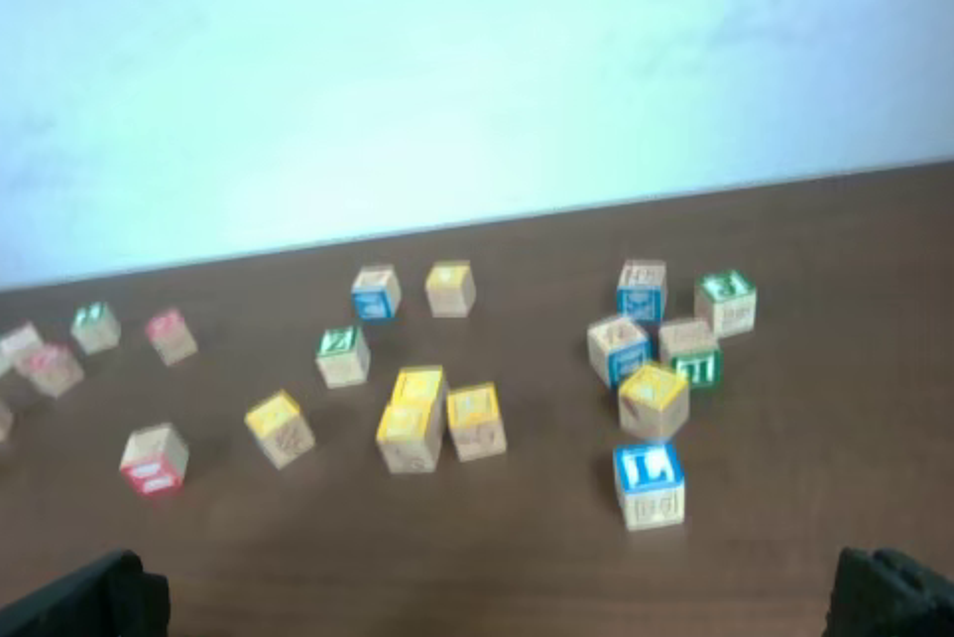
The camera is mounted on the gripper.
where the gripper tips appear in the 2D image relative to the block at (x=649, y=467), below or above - below
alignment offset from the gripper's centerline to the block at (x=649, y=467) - right 4 inches / down 5 inches
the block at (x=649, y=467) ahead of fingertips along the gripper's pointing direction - 8 inches
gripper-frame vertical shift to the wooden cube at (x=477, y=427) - down 5 inches
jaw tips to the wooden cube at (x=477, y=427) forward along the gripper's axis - 11 inches
